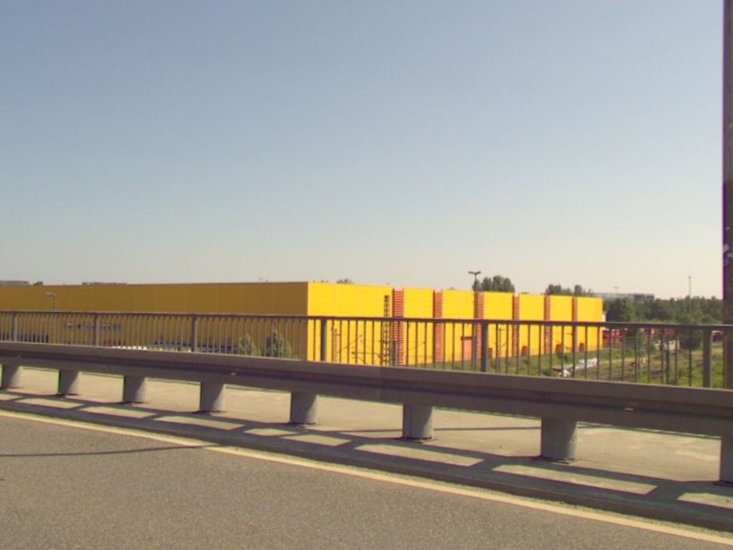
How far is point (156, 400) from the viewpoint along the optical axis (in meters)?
9.83

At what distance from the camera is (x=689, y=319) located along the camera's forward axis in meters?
8.50

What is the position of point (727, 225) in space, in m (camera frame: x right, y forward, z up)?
(3.64, 8.68, 0.48)

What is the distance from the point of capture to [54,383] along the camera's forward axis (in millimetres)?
12036

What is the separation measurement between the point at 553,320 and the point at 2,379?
8.53m

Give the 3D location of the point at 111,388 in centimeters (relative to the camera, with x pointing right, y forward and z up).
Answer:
(-361, 1136, -156)

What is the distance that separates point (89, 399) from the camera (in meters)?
10.1

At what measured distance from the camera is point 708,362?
842 centimetres

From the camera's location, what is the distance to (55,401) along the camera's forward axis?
994 centimetres

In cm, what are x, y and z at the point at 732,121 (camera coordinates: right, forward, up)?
(369, 865, 151)

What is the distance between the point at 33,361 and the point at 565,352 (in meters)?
6.52

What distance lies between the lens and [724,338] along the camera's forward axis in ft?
28.0

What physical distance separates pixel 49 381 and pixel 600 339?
800cm

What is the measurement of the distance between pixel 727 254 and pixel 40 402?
26.1 feet

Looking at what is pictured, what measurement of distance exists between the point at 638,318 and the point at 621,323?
0.66 ft

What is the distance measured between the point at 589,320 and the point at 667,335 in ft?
2.64

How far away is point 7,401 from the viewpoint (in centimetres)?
997

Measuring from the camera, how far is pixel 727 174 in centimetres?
868
